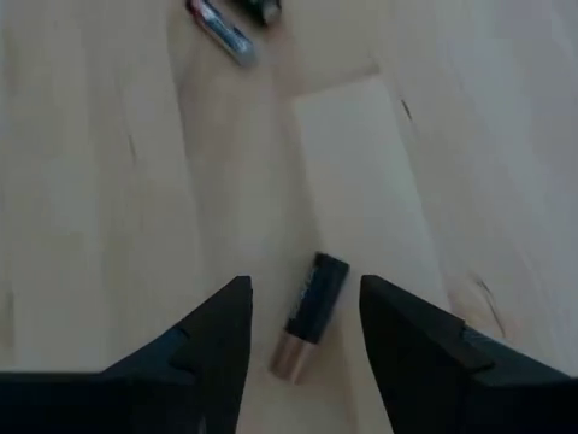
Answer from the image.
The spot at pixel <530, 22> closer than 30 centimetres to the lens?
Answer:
yep
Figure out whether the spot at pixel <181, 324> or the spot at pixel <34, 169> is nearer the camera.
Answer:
spot at pixel <181, 324>
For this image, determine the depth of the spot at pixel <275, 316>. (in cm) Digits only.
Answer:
15.3
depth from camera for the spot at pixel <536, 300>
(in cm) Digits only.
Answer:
14.4
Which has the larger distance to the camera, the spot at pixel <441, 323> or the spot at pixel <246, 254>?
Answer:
spot at pixel <246, 254>
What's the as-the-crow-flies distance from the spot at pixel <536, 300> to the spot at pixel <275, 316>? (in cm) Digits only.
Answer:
9.5
